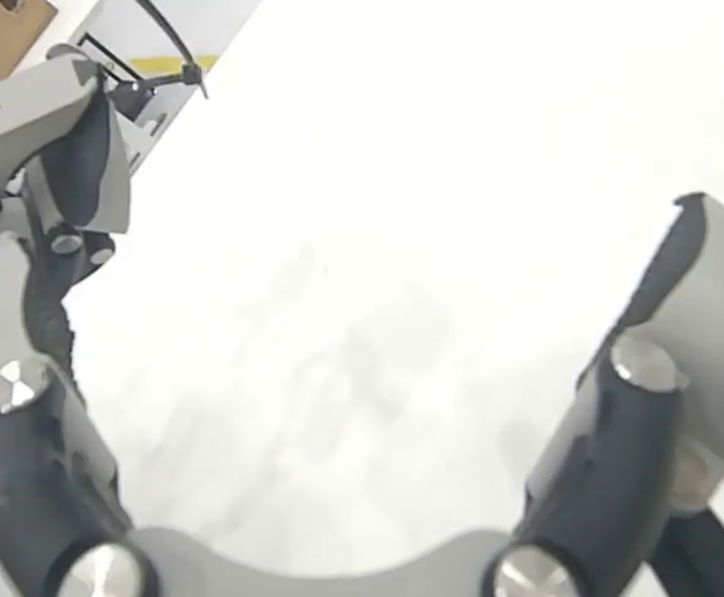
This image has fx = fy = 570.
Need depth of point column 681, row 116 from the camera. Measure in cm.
25.3 centimetres.
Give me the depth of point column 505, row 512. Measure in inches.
9.7 inches.
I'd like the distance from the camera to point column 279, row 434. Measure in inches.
13.0 inches.
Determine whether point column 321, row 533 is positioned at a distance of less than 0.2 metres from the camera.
No.
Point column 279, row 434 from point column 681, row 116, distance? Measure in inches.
10.5 inches.
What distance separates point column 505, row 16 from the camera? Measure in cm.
34.9 centimetres.
